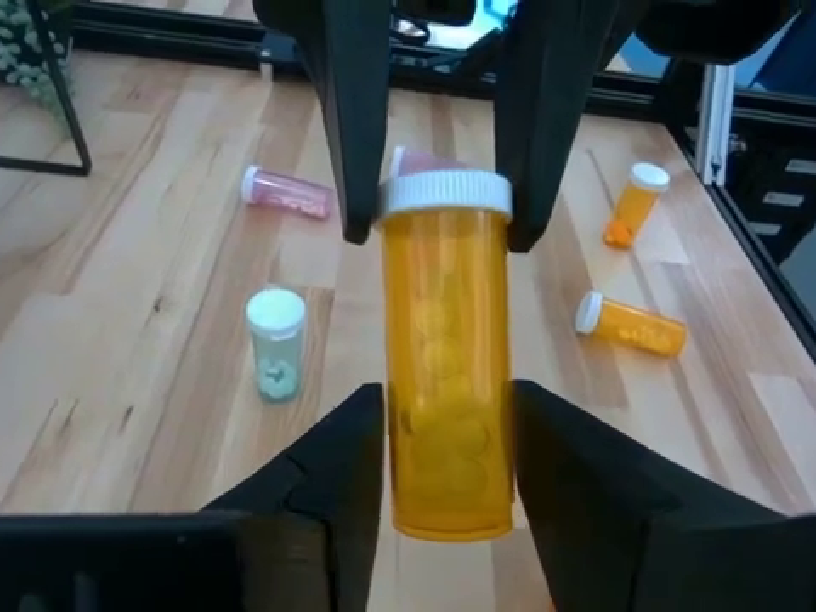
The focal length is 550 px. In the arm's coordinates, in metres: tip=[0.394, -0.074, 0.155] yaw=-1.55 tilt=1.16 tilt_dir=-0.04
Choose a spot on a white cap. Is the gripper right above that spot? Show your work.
White cap: pixel (274, 306)
Spot straight below the gripper: (445, 407)
Error right in the image ~ -0.054 m
Error up in the image ~ 0.118 m
Image right, in the arm's axes = (cos(yaw), sin(yaw)) = (cos(-1.55), sin(-1.55)) = (0.021, -1.000)
Image up, in the arm's axes = (-sin(yaw), cos(yaw)) = (1.000, 0.021)
Move = error right * image right + error up * image up = -0.054 * (0.021, -1.000) + 0.118 * (1.000, 0.021) = (0.117, 0.056) m
New position = tip + move = (0.394, -0.074) + (0.117, 0.056) = (0.511, -0.018) m
Distance to move = sqrt(0.117**2 + 0.056**2) = 0.130 m
Lined up (within 0.02 m)? 0.130 >= 0.02, so no
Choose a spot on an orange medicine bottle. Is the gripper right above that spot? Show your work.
Orange medicine bottle: pixel (444, 221)
Spot straight below the gripper: (445, 407)
Error right in the image ~ -0.007 m
Error up in the image ~ 0.010 m
Image right, in the arm's axes = (cos(yaw), sin(yaw)) = (cos(-1.55), sin(-1.55)) = (0.021, -1.000)
Image up, in the arm's axes = (-sin(yaw), cos(yaw)) = (1.000, 0.021)
Move = error right * image right + error up * image up = -0.007 * (0.021, -1.000) + 0.010 * (1.000, 0.021) = (0.010, 0.007) m
New position = tip + move = (0.394, -0.074) + (0.010, 0.007) = (0.404, -0.067) m
Distance to move = sqrt(0.010**2 + 0.007**2) = 0.012 m
Lined up (within 0.02 m)? 0.012 < 0.02, so yes
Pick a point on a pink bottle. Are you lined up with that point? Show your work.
Pink bottle: pixel (271, 189)
Spot straight below the gripper: (445, 407)
Error right in the image ~ -0.082 m
Error up in the image ~ 0.274 m
Image right, in the arm's axes = (cos(yaw), sin(yaw)) = (cos(-1.55), sin(-1.55)) = (0.021, -1.000)
Image up, in the arm's axes = (-sin(yaw), cos(yaw)) = (1.000, 0.021)
Move = error right * image right + error up * image up = -0.082 * (0.021, -1.000) + 0.274 * (1.000, 0.021) = (0.272, 0.088) m
New position = tip + move = (0.394, -0.074) + (0.272, 0.088) = (0.666, 0.014) m
Distance to move = sqrt(0.272**2 + 0.088**2) = 0.286 m
Lined up (within 0.02 m)? 0.286 >= 0.02, so no
